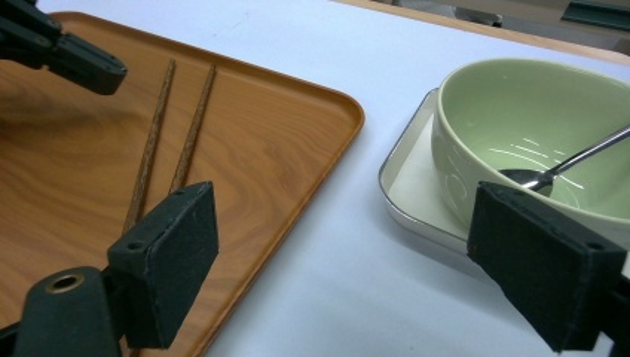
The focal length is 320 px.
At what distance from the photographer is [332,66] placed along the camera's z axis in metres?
0.313

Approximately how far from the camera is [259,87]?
0.278 m

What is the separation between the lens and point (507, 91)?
7.73 inches

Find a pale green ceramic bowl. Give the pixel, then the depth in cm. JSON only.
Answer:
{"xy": [534, 125], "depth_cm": 20.0}

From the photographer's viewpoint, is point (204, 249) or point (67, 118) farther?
point (67, 118)

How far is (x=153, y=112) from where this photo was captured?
24.9 cm

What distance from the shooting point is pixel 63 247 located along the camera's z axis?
0.169 m

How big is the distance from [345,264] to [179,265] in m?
0.111

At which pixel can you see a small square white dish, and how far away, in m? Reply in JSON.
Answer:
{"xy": [409, 186], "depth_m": 0.204}

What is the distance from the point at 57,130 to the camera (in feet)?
0.760

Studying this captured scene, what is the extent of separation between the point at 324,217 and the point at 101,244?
12.1 cm

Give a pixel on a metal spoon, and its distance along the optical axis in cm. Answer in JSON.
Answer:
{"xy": [565, 165], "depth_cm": 17.3}

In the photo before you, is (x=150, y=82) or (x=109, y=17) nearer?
(x=150, y=82)

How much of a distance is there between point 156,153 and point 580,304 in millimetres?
225

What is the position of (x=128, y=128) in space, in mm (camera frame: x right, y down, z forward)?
(-136, -36, 235)

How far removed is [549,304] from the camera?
0.069 meters

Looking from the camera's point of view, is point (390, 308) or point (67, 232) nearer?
point (390, 308)

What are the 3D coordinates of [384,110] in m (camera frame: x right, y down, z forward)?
(0.057, -0.055, 0.264)

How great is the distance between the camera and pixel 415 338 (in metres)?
0.145

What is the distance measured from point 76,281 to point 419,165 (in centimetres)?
19.7
